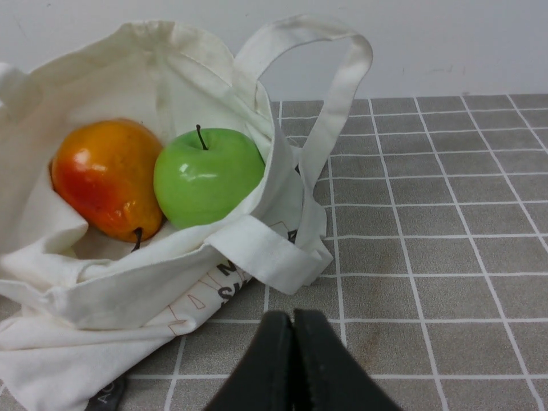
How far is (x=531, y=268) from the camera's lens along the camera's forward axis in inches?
13.82

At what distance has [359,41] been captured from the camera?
38.2 centimetres

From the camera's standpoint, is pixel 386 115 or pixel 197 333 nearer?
pixel 197 333

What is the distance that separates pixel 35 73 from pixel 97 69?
43 millimetres

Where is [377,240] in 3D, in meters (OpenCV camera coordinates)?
(0.076, 0.026, 0.382)

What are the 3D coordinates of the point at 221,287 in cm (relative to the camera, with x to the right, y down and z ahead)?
(-3.2, 5.1, 32.0)

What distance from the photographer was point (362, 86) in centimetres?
57.1

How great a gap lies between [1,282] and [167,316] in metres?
0.089

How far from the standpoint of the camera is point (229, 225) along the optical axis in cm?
26.9

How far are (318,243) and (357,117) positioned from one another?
220mm

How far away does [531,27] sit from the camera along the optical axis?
1.721ft

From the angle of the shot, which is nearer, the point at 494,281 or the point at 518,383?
the point at 518,383

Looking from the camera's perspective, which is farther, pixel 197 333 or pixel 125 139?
pixel 125 139

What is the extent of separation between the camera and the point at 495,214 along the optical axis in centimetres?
40.0

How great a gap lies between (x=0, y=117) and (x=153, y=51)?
0.364 ft

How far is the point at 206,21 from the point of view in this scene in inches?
21.46

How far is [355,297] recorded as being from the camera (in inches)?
13.29
